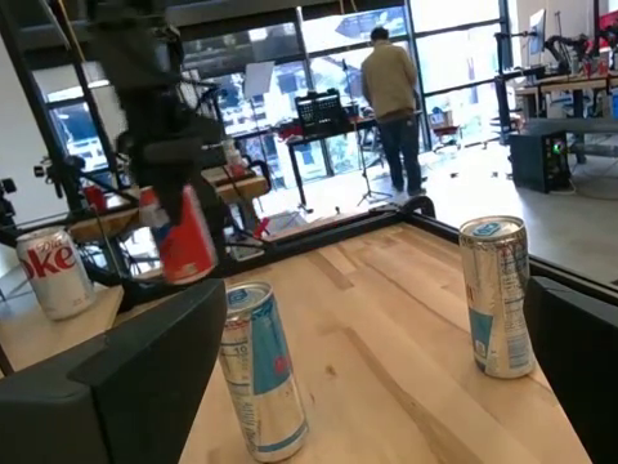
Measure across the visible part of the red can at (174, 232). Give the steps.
Actual span ≈ 6.1 cm
Edges: (155, 239), (205, 222)
Span in pixels = √((205 − 155)² + (239 − 222)²) = 53 px
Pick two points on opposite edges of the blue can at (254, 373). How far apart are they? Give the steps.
Actual span ≈ 4.7 cm
Edges: (227, 380), (291, 364)
Span in pixels = √((291 − 227)² + (380 − 364)²) = 66 px
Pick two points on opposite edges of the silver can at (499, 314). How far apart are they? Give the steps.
Actual span ≈ 14.0 cm
Edges: (491, 216), (505, 378)
Span in pixels = √((505 − 491)² + (378 − 216)²) = 163 px
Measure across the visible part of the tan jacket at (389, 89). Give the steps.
Actual span ≈ 58.1 cm
Edges: (389, 43), (389, 119)
Span in pixels = 119 − 43 = 76 px
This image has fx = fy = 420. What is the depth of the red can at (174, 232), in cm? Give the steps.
Distance from the camera = focal length × actual span / span in pixels = 420 × 6.1 / 53 = 48.3 cm
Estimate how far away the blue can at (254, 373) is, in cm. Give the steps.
Distance from the camera = focal length × actual span / span in pixels = 420 × 4.7 / 66 = 29.9 cm
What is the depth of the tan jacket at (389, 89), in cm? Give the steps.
Distance from the camera = focal length × actual span / span in pixels = 420 × 58.1 / 76 = 321.1 cm
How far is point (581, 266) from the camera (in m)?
2.20
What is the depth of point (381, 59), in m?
3.31
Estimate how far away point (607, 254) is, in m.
2.26
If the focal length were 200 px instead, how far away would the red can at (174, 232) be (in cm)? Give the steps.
Distance from the camera = focal length × actual span / span in pixels = 200 × 6.1 / 53 = 23.0 cm
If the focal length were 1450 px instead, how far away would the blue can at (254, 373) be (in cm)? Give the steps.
Distance from the camera = focal length × actual span / span in pixels = 1450 × 4.7 / 66 = 103.3 cm
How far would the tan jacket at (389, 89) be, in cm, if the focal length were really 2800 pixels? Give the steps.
Distance from the camera = focal length × actual span / span in pixels = 2800 × 58.1 / 76 = 2140.5 cm
